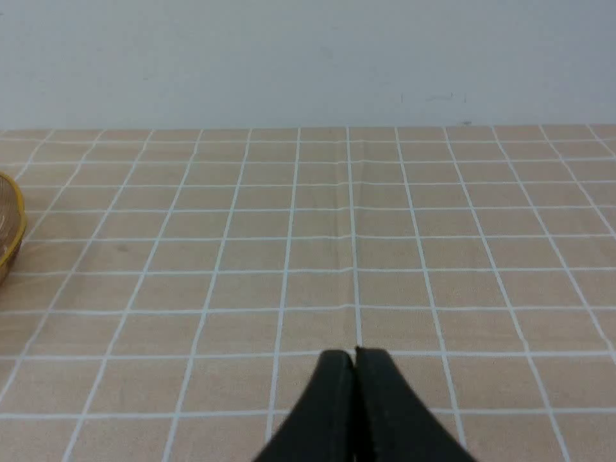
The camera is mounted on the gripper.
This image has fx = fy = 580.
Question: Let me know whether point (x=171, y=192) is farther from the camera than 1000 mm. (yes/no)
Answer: No

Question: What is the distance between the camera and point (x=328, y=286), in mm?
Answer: 389 mm

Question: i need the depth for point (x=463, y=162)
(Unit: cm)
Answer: 53.0 cm

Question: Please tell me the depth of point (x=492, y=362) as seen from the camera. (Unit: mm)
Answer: 331 mm

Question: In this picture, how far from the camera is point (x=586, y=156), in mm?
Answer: 540 mm

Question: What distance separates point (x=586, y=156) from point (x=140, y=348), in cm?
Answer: 43.2 cm

